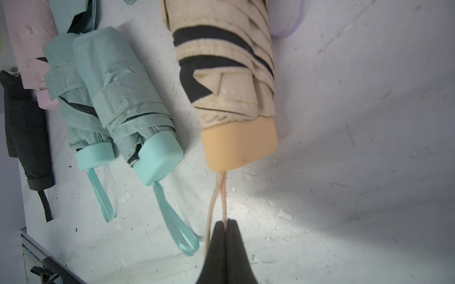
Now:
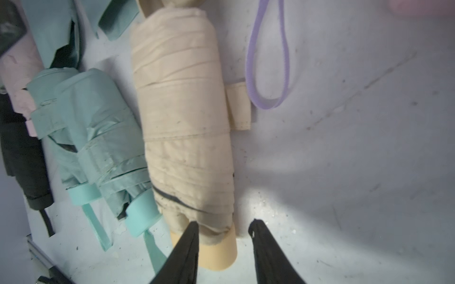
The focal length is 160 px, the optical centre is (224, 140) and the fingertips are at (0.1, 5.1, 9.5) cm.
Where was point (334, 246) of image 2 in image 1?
[347, 165]
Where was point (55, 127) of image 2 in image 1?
[68, 87]
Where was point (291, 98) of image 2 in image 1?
[303, 25]
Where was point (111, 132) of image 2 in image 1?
[126, 78]
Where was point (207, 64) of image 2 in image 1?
out of view
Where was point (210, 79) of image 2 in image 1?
out of view
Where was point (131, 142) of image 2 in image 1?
[144, 89]
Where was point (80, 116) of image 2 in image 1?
[97, 64]
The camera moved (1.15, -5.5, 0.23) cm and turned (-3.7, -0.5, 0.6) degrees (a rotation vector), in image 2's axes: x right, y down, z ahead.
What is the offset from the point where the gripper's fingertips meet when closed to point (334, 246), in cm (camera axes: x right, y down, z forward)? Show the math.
Match in image 1: (347, 165)
Lens distortion: small
Without the rotation = (347, 165) rotated by (3.7, 0.5, -0.6) degrees = (348, 153)
Parallax in y = 153 - 246 = -93 px
Pixels from centre = 153 - 140 = 13 px
Depth = (focal length * move down - pixels from centre * move ahead) / parallax = (160 * (-5.5) - 13 * 0.23) / (-93) = (-880 - 2.99) / (-93) = -882.99 / (-93) = 9.5 cm
Right of the camera ≈ 6.5 cm
Down from the camera ≈ 5.9 cm
From the fingertips = (right, down, depth) - fingertips = (6.5, 5.9, 9.5) - (0.1, 5.1, 9.5) = (6.4, 0.8, 0.0) cm
Between the fingers? no
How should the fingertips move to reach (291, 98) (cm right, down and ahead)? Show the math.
Match in image 1: (303, 25)
Lens distortion: small
Without the rotation = (303, 25) rotated by (3.7, 0.5, -0.6) degrees = (308, 7)
Parallax in y = 7 - 98 = -91 px
Pixels from centre = 7 - 140 = -133 px
Depth = (focal length * move down - pixels from centre * move ahead) / parallax = (160 * (-5.5) - (-133) * 0.23) / (-91) = (-880 - (-30.59)) / (-91) = -849.41 / (-91) = 9.3 cm
Right of the camera ≈ 3.9 cm
Down from the camera ≈ -2.2 cm
From the fingertips = (right, down, depth) - fingertips = (3.9, -2.2, 9.3) - (0.1, 5.1, 9.5) = (3.8, -7.3, -0.2) cm
Between the fingers? no
